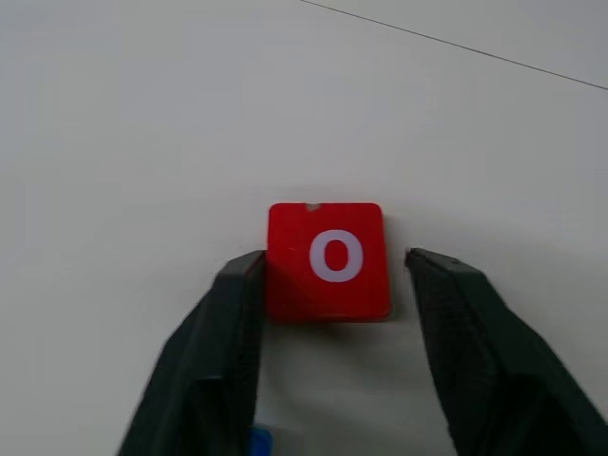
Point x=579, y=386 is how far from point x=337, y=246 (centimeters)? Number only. 5.7
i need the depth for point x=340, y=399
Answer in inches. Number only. 3.8
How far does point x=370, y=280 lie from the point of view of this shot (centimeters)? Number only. 9.7
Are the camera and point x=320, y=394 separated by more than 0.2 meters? No.
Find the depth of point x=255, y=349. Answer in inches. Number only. 3.1
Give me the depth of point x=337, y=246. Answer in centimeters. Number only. 10.1
